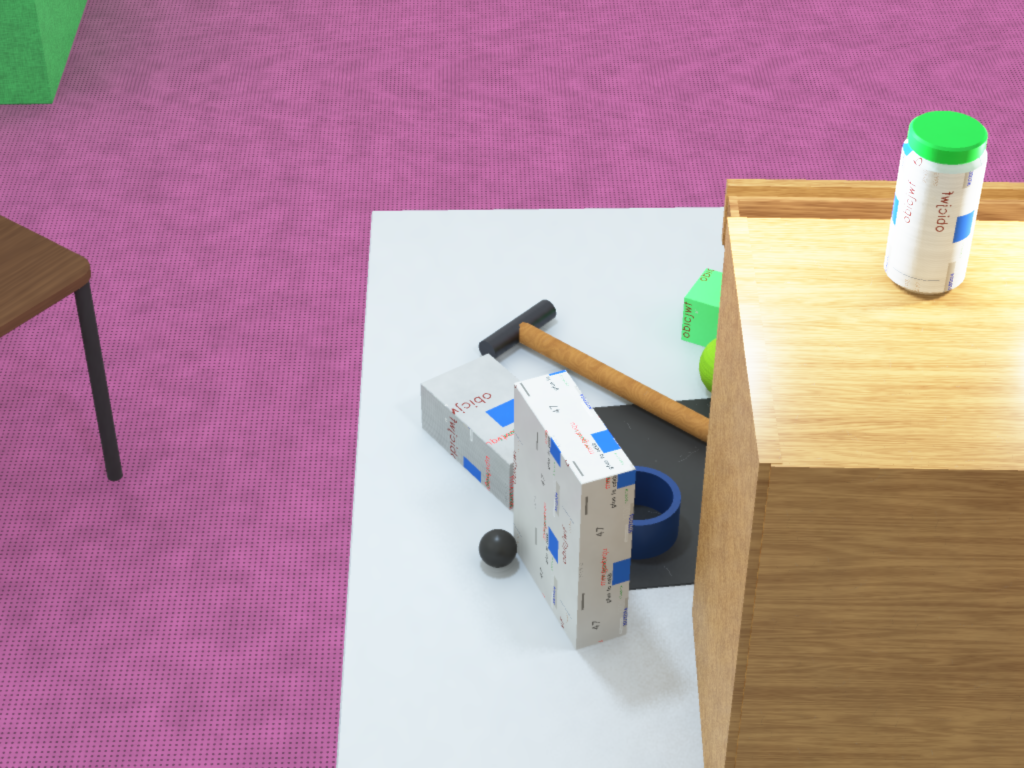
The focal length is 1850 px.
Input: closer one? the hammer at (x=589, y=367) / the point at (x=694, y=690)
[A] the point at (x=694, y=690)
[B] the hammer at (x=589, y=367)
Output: A
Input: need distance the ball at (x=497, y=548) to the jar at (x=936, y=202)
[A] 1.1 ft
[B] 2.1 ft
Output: B
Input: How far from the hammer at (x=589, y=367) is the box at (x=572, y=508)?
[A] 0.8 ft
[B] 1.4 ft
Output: B
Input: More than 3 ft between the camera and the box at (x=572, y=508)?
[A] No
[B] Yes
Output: B
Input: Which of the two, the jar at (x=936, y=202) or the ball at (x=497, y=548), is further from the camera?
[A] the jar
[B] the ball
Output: B
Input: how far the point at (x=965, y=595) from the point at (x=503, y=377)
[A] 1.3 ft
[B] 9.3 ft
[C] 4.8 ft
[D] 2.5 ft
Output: D
